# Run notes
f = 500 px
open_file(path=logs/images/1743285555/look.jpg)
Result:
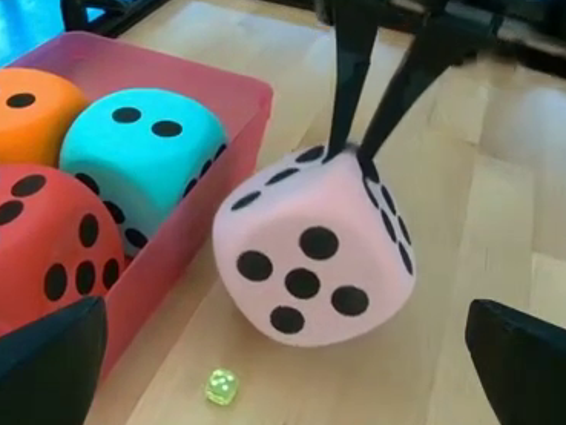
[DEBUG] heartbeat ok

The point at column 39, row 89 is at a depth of 0.287 m.
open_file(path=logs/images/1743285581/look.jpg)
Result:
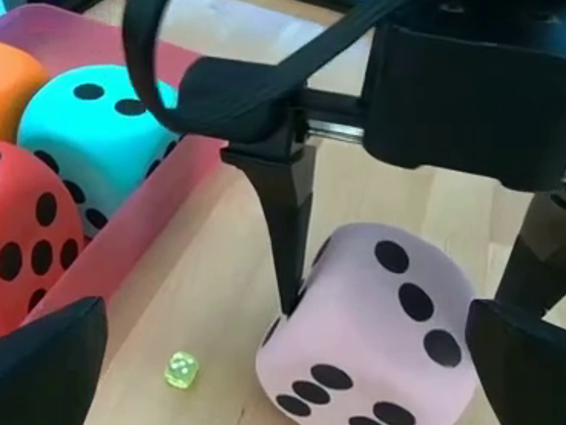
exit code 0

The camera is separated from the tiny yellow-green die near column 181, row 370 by 0.254 m.
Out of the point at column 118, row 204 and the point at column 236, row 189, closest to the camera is the point at column 118, row 204.
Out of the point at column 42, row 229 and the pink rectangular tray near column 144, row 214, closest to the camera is the point at column 42, row 229.
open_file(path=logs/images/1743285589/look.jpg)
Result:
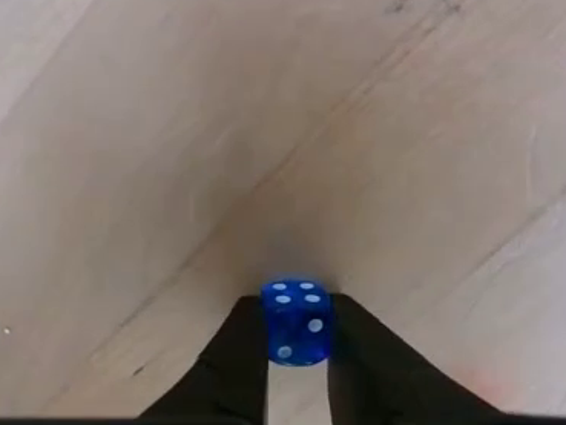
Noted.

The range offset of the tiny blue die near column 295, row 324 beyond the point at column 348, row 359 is 0.023 m.
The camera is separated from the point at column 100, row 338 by 0.112 m.
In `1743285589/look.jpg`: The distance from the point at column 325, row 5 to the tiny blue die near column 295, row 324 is 0.061 m.
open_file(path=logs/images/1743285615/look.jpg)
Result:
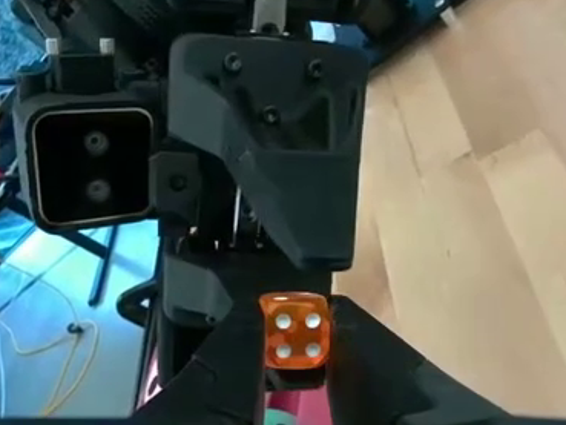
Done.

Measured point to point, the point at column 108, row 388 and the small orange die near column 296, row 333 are 2.078 m apart.
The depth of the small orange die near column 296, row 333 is 0.098 m.
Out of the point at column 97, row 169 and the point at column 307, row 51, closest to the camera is the point at column 307, row 51.
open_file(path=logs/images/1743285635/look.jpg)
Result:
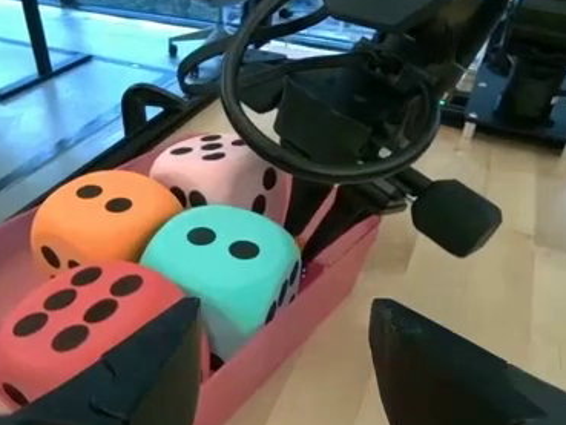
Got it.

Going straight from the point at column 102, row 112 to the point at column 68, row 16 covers 1.582 m.
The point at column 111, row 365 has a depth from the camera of 0.070 m.
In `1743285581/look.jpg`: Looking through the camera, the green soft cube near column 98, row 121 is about 0.255 m away.
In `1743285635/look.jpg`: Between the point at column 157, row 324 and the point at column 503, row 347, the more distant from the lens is the point at column 503, row 347.
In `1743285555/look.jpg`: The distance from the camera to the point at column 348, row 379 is 0.272 m.
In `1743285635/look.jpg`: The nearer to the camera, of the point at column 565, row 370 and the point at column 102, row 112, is the point at column 565, row 370.
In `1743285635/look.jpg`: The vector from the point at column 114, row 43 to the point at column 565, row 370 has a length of 3.188 m.
